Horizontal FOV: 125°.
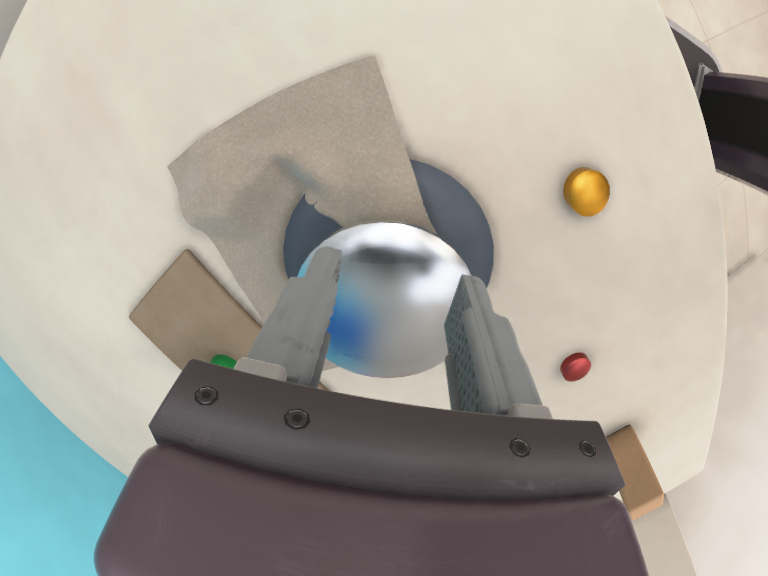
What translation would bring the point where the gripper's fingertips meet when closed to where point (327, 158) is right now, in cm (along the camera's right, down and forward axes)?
(-4.3, -8.6, 6.6)

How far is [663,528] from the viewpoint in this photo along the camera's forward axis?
47.3 cm

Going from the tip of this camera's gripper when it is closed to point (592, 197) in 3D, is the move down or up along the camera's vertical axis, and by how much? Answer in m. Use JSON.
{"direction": "up", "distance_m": 0.066}

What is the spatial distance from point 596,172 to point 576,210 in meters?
0.033

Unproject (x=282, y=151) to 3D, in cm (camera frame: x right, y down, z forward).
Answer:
(-6.7, -9.1, 21.5)

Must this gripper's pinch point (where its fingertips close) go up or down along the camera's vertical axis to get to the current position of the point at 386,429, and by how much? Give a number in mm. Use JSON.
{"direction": "down", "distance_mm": 25}

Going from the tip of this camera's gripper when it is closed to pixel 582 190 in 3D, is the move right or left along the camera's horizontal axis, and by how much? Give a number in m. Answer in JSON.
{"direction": "right", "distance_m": 0.136}

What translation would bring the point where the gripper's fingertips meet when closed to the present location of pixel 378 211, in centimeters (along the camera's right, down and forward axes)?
(-0.9, -5.0, 7.2)

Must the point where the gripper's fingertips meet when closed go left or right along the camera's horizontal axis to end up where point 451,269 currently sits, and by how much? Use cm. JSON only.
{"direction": "right", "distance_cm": 3.1}

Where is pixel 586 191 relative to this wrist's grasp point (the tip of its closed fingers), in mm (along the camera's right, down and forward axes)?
(140, -70, 63)

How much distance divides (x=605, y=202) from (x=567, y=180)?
3.4 cm

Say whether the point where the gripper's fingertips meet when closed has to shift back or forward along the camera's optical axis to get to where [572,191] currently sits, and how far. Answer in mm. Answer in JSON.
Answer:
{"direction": "forward", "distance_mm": 66}

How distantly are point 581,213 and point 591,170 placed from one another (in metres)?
0.033

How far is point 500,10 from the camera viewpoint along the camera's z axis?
0.171 meters

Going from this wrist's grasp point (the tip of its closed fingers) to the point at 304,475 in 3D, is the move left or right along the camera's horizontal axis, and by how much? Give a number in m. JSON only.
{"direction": "left", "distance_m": 0.018}

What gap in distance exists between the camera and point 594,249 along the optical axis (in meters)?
0.253

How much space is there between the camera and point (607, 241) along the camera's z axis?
249 millimetres

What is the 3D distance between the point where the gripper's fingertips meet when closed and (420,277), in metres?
0.040

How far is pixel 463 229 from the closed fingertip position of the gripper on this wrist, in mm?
104

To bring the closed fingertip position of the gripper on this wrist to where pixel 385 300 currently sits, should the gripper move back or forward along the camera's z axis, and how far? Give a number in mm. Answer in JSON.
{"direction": "forward", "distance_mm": 45}
